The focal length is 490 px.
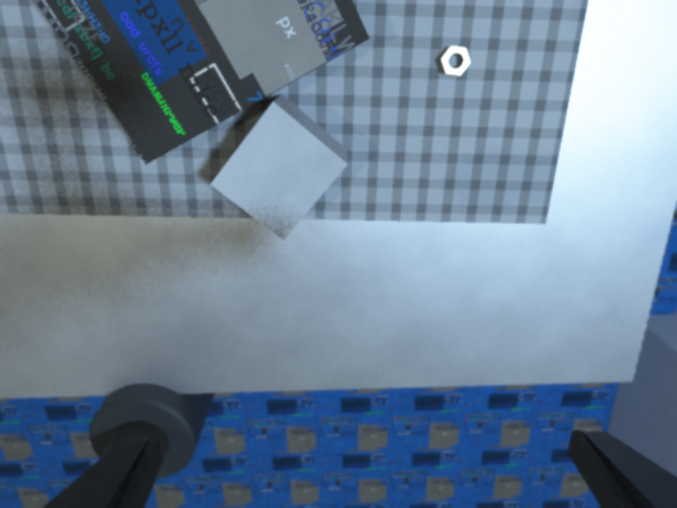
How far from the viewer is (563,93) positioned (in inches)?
13.10

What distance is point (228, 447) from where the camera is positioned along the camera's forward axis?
166.7cm

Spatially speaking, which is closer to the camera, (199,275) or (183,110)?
(183,110)

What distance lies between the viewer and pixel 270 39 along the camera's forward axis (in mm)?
274

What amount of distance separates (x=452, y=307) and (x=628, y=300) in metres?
0.141

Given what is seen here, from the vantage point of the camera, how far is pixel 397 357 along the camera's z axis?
16.29 inches

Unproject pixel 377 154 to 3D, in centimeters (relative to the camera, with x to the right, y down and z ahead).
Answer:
(2.8, -7.0, 34.7)

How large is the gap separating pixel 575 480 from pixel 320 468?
0.905 metres

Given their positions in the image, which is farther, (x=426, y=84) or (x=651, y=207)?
(x=651, y=207)

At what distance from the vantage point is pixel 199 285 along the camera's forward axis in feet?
1.267

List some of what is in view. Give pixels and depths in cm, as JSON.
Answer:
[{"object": "block", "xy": [282, 167], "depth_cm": 29.7}, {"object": "nut", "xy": [463, 61], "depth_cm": 31.8}]

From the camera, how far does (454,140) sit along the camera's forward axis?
1.129 ft

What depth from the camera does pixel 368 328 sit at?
15.86 inches

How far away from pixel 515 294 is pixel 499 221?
0.065 m

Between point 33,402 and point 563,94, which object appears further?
point 33,402

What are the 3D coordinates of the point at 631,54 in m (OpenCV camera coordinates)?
(0.194, -0.132, 0.325)

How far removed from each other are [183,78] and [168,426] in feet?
0.927

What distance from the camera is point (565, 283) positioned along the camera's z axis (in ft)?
1.276
